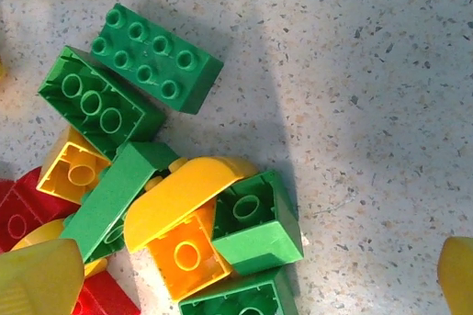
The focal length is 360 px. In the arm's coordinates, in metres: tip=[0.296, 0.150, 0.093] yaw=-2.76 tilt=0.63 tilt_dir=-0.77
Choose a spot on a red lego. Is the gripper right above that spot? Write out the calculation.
Red lego: pixel (104, 312)
Going straight down, the gripper lands at: (307, 214)
Gap right in the image ≈ -0.101 m
Gap up in the image ≈ -0.050 m
Image right, in the arm's axes = (cos(yaw), sin(yaw)) = (cos(-2.76), sin(-2.76)) = (-0.928, -0.372)
Image up, in the arm's axes = (-sin(yaw), cos(yaw)) = (0.372, -0.928)
Move = gap right × image right + gap up × image up = -0.101 × (-0.928, -0.372) + (-0.050) × (0.372, -0.928) = (0.075, 0.084) m
Target = tip + move = (0.296, 0.150) + (0.075, 0.084) = (0.371, 0.234) m
Distance to move = √(0.075² + 0.084²) = 0.113 m
Lined up (within 0.02 m)? 0.113 ≥ 0.02, so no
